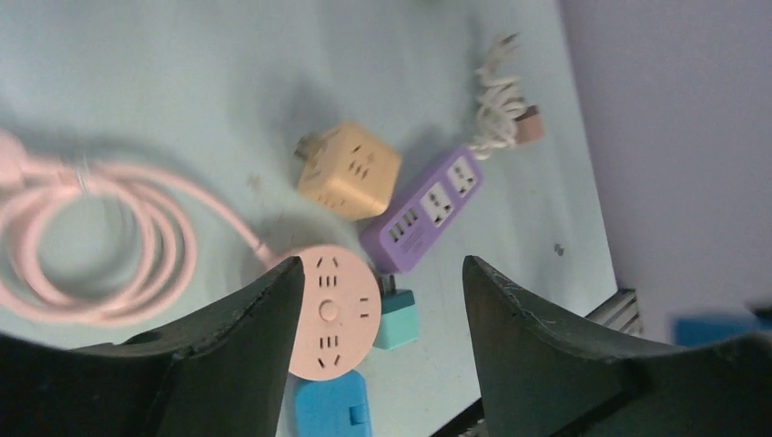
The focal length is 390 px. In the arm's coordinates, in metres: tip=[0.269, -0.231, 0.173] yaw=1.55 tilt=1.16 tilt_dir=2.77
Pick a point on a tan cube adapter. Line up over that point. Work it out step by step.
Tan cube adapter: pixel (347, 182)
Spot straight below the gripper: (234, 272)
Gap right in the image ≈ 0.060 m
Gap up in the image ≈ 0.065 m
Image right, in the arm's axes = (cos(yaw), sin(yaw)) = (cos(1.55), sin(1.55)) = (0.021, 1.000)
Image up, in the arm's axes = (-sin(yaw), cos(yaw)) = (-1.000, 0.021)
Move = gap right · image right + gap up · image up = 0.060 · (0.021, 1.000) + 0.065 · (-1.000, 0.021) = (-0.064, 0.061) m
Target = tip + move = (0.269, -0.231) + (-0.064, 0.061) = (0.205, -0.170) m
Length of the move = √((-0.064)² + 0.061²) = 0.088 m
Lined up before moving (within 0.02 m)? 0.088 ≥ 0.02, so no
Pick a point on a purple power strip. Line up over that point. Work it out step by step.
Purple power strip: pixel (398, 238)
Spot straight below the gripper: (234, 272)
Gap right in the image ≈ 0.130 m
Gap up in the image ≈ 0.031 m
Image right, in the arm's axes = (cos(yaw), sin(yaw)) = (cos(1.55), sin(1.55)) = (0.021, 1.000)
Image up, in the arm's axes = (-sin(yaw), cos(yaw)) = (-1.000, 0.021)
Move = gap right · image right + gap up · image up = 0.130 · (0.021, 1.000) + 0.031 · (-1.000, 0.021) = (-0.028, 0.131) m
Target = tip + move = (0.269, -0.231) + (-0.028, 0.131) = (0.241, -0.100) m
Length of the move = √((-0.028)² + 0.131²) = 0.134 m
Lined up before moving (within 0.02 m)? 0.134 ≥ 0.02, so no
